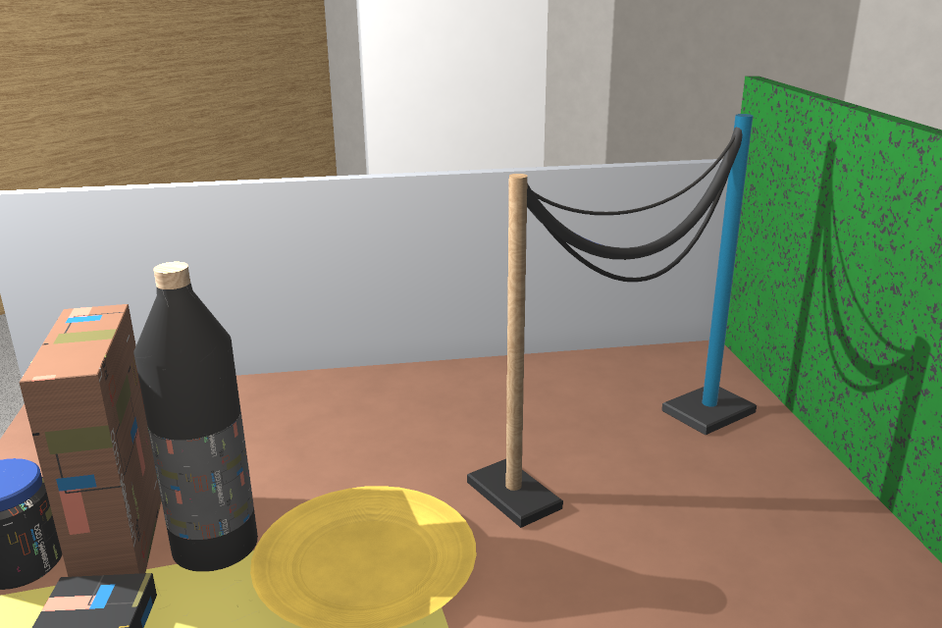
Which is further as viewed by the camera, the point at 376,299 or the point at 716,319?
the point at 376,299

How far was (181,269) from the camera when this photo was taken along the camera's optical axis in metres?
0.758

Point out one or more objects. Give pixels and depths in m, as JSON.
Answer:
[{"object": "box", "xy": [94, 442], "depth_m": 0.754}]

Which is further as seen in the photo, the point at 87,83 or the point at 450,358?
the point at 87,83

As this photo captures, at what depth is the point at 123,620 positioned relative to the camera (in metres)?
0.746

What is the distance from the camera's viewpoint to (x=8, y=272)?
1.132 metres

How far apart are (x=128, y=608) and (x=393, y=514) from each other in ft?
0.919

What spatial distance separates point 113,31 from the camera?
350.7 cm

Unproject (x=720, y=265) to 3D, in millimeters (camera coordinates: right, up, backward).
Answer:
(310, 60, -1040)

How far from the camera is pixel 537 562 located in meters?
0.857

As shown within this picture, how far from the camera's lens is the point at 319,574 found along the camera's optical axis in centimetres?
83.6

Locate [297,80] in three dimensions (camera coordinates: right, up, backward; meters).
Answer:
(-0.894, 1.203, -4.330)

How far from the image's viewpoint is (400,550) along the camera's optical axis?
34.15 inches

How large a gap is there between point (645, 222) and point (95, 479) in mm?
818

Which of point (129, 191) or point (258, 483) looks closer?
point (258, 483)

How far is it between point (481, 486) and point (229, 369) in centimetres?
32.4

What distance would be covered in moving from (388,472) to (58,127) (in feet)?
9.980

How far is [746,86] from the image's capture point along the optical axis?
47.08 inches
